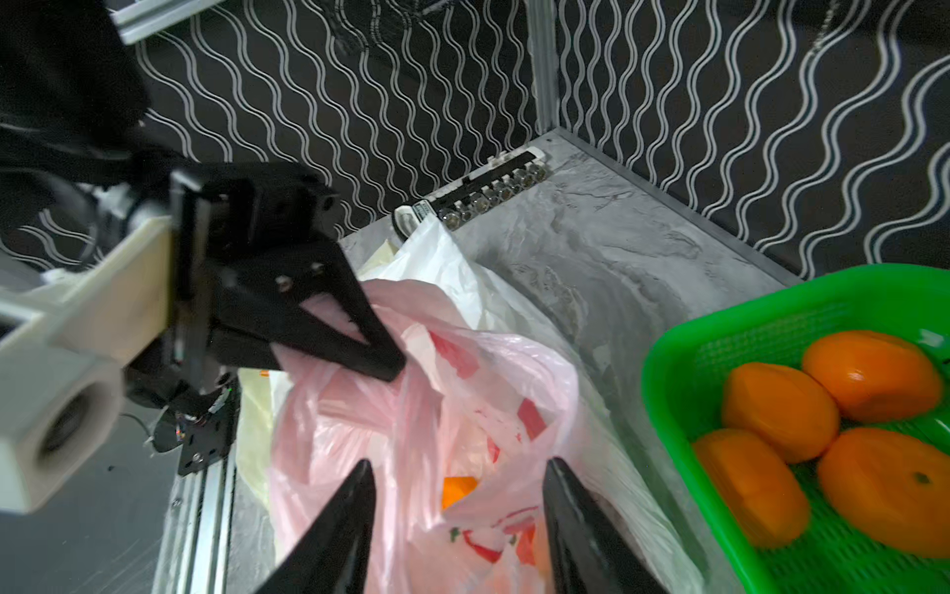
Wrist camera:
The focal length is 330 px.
[request] how much further does the gripper need to advance to be level with the pink plastic bag at [357, 419]
Reply in plain English.
[reply] 4 centimeters more.
[request] Is 10 centimeters more than the distance from the fingertips to the green perforated basket at [678, 399]?
[reply] No.
[request] How far sideways must you move the gripper to be aligned with the pink plastic bag at [357, 419]? Reply in plain English.
[reply] About 5 centimeters to the left.
